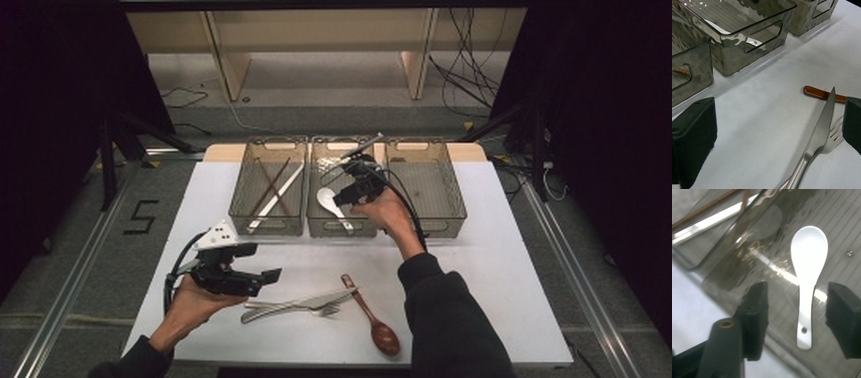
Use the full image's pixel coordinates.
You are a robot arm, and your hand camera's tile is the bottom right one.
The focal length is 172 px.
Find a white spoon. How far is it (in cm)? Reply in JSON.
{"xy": [807, 273], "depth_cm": 19.2}
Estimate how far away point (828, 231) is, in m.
0.219
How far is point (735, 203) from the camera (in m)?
0.258
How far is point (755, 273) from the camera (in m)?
0.219
